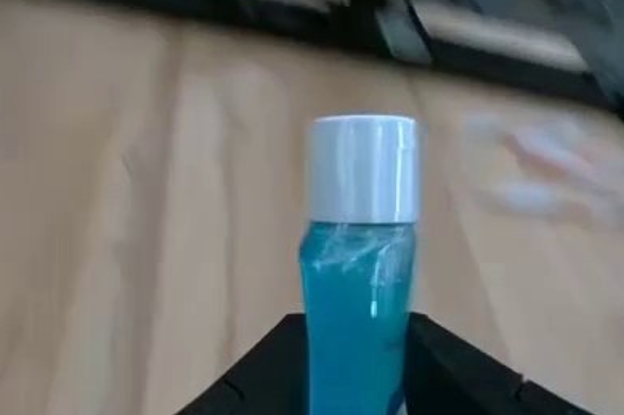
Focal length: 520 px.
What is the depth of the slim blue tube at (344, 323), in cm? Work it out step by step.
Physical size ≈ 1.9 cm
Edges: (307, 322), (407, 325)
Size in the image = √((407 − 307)² + (325 − 322)²) = 100 px
Distance = focal length × physical size / size in the image = 520 × 1.9 / 100 = 9.9 cm
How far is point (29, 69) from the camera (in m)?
0.388
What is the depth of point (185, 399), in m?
0.264
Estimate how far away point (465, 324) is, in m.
0.351
